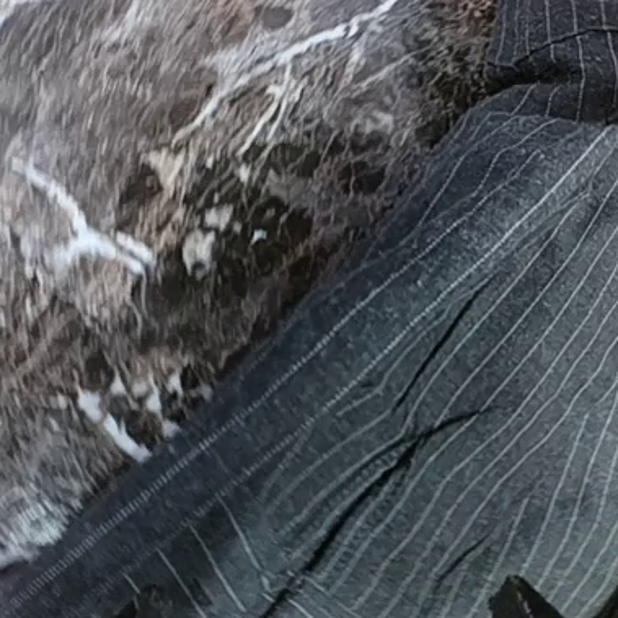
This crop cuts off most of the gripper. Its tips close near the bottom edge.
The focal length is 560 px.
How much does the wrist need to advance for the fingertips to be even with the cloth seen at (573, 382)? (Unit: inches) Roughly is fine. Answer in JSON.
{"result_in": 5}

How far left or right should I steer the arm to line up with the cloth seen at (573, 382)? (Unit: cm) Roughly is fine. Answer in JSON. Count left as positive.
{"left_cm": -10}

